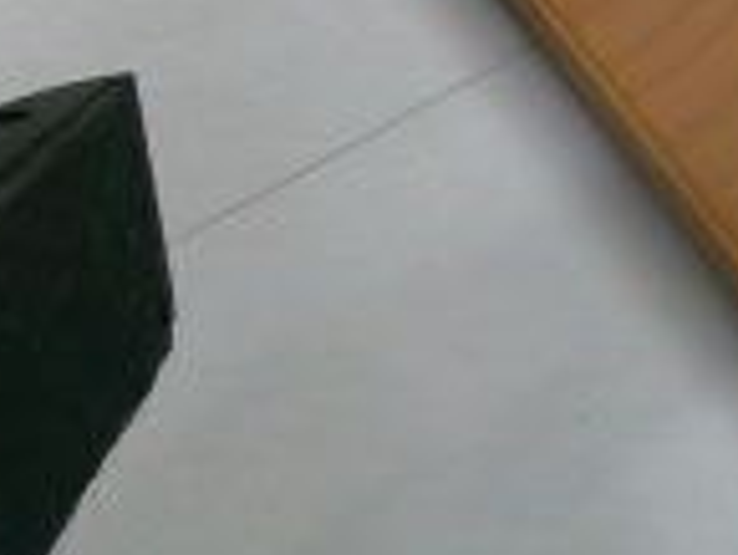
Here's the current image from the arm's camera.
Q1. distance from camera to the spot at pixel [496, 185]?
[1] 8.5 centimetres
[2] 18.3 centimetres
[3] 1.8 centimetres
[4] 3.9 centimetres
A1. 2

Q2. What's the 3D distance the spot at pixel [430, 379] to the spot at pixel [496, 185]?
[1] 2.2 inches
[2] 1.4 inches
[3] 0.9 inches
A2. 2

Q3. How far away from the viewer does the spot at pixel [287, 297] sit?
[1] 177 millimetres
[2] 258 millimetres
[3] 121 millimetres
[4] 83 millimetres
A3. 1

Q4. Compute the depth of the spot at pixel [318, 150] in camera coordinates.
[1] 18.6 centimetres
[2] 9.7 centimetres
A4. 1

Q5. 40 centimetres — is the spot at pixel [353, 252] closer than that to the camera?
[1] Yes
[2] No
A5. 1

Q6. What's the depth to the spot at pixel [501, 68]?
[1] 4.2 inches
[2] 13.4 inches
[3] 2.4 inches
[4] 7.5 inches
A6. 4

